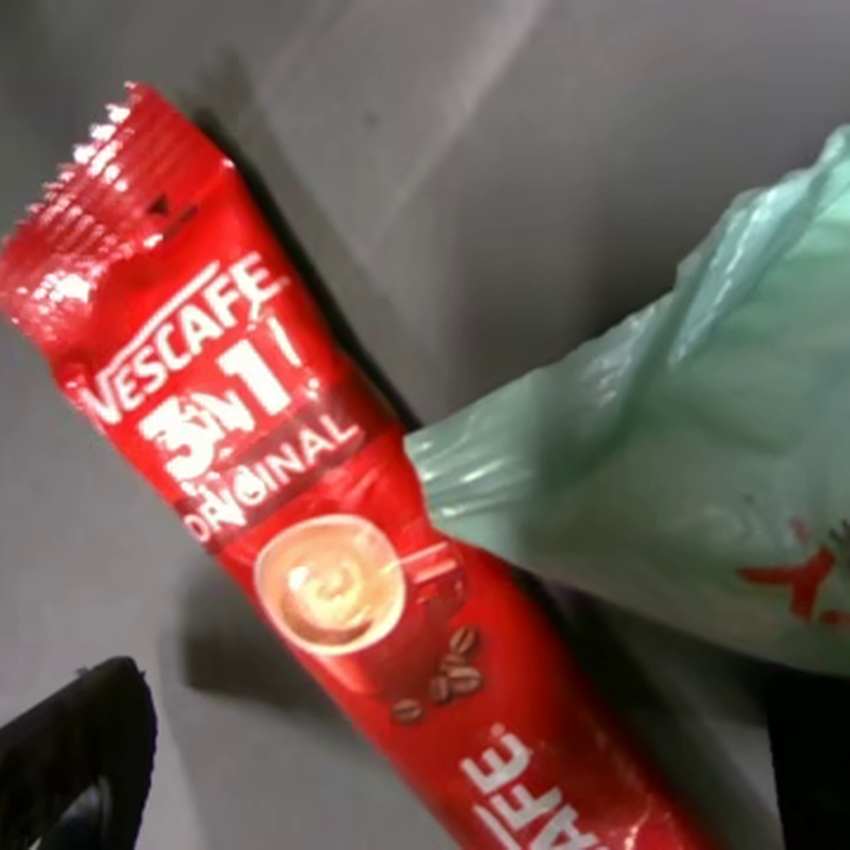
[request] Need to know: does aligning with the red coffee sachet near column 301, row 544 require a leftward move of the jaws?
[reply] yes
